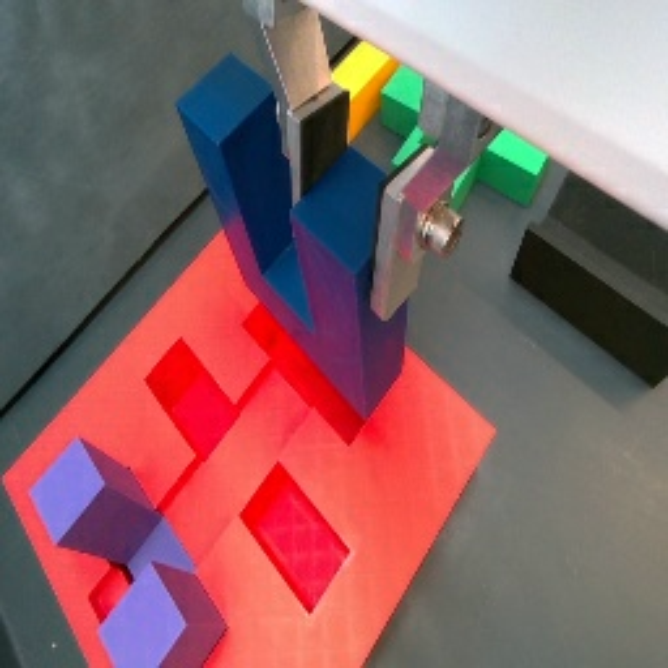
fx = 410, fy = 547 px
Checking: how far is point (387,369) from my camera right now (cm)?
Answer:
Maybe 21.1 cm.
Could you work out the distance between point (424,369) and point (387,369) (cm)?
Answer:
About 6.4 cm, straight-line.
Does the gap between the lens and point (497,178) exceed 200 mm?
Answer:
Yes.
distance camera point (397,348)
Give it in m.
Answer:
Its depth is about 0.208 m.
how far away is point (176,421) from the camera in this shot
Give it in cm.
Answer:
Roughly 31.7 cm from the viewpoint.
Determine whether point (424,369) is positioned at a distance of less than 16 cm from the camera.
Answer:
No.
